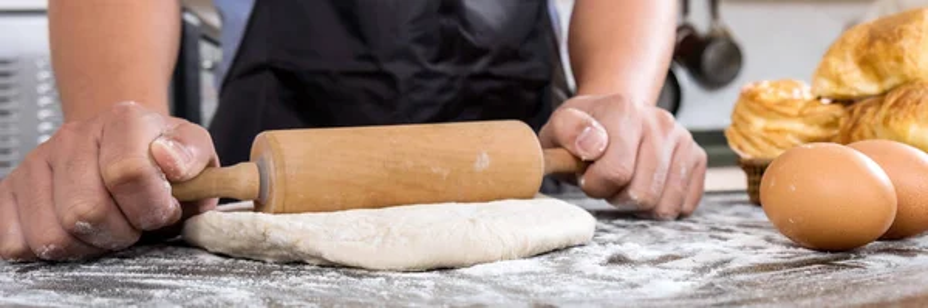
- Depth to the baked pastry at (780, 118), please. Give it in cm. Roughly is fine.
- Its depth is about 101 cm.
